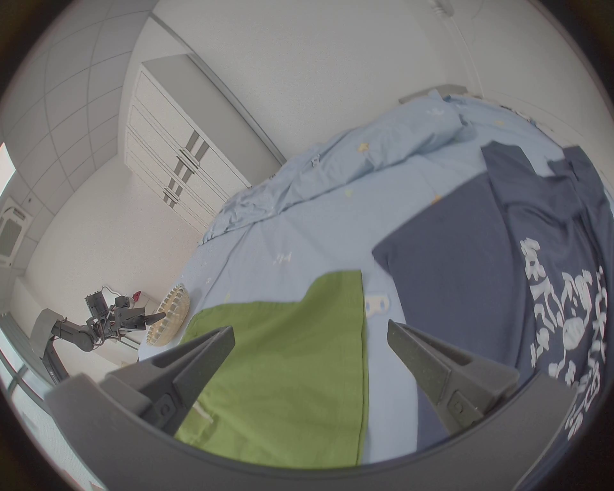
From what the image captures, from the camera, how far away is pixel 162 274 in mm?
2278

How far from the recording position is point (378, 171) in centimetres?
38.2

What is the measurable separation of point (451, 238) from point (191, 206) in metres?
2.275

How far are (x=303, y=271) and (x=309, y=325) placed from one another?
113 millimetres

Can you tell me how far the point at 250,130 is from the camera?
1.320m

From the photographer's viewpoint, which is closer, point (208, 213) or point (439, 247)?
point (439, 247)

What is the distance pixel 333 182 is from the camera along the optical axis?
1.473 feet

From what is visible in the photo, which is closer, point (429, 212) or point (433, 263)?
point (433, 263)

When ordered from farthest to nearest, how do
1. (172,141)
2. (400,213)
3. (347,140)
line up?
1. (172,141)
2. (347,140)
3. (400,213)

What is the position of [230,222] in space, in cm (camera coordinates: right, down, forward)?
(-40.1, -12.5, 82.6)

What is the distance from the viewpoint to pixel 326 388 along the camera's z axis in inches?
5.86

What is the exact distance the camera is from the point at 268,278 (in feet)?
1.176

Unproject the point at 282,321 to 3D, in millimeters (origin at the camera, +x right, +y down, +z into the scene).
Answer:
(-33, 104, 215)

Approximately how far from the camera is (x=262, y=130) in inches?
52.92

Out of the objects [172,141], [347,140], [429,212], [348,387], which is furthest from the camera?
[172,141]

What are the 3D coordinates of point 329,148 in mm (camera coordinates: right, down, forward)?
(82, -336, 521)

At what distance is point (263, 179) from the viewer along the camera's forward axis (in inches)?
54.32

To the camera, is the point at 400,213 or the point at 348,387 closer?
the point at 348,387

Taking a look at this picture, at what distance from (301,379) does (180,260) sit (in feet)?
10.051

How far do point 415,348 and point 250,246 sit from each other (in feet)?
1.734

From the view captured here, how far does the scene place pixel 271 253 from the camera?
42.1 cm

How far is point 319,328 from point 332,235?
0.183 metres

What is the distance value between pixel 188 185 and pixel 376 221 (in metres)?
1.899
